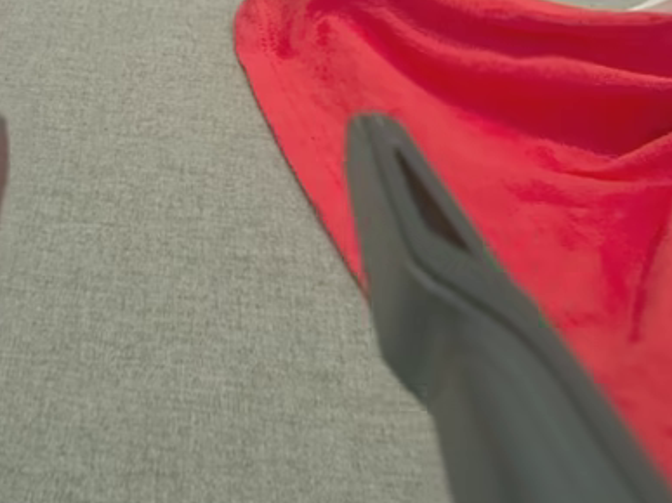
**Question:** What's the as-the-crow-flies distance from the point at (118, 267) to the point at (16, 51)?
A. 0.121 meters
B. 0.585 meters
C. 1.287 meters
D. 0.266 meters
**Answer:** A. 0.121 meters

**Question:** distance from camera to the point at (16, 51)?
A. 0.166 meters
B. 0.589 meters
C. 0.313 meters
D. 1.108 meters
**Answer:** C. 0.313 meters

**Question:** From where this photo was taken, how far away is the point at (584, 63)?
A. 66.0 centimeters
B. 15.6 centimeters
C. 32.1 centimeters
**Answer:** C. 32.1 centimeters

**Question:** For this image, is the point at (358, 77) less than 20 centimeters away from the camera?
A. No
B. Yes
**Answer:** A. No

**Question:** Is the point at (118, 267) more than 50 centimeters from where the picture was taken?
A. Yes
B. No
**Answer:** B. No

